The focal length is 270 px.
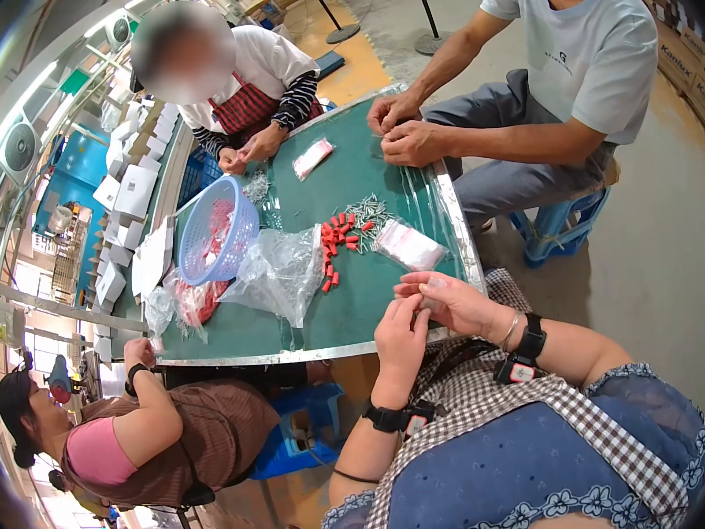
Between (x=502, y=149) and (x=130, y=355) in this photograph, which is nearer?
(x=502, y=149)

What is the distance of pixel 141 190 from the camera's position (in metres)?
1.073

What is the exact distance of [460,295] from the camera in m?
0.347

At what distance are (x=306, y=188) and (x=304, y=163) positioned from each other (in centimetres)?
6.6

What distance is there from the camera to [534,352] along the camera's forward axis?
0.290 m

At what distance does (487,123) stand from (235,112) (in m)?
0.730

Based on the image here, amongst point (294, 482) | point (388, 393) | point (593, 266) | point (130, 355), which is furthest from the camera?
point (294, 482)

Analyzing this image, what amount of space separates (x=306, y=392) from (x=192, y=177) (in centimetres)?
192.6

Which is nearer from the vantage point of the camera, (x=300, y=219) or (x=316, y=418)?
(x=300, y=219)

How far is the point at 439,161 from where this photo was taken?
0.478 m

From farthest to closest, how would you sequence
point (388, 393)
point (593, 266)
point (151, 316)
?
point (593, 266) > point (151, 316) > point (388, 393)

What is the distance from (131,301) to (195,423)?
0.826 m

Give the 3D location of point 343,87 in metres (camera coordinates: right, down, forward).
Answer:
(-0.074, -1.291, 1.669)

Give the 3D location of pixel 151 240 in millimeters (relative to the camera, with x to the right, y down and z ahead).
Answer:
(-841, -98, 897)

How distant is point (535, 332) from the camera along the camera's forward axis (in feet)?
0.956

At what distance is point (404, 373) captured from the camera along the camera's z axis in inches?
13.61

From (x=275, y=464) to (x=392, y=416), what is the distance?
67.9 cm

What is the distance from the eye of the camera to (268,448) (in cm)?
71.3

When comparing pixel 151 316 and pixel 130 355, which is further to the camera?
pixel 151 316

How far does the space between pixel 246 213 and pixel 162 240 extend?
504 mm

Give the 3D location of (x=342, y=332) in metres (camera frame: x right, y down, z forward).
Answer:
(-0.019, 0.123, 0.484)

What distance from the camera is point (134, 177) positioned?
41.37 inches

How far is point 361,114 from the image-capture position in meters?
0.582
